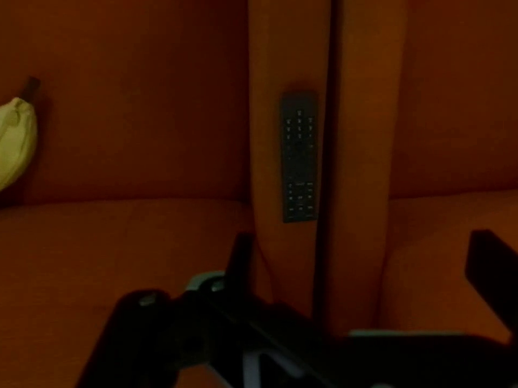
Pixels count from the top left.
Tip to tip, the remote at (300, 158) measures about 17.5 centimetres.
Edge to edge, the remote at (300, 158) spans 4.7 centimetres.
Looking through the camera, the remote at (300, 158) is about 50.2 centimetres away.
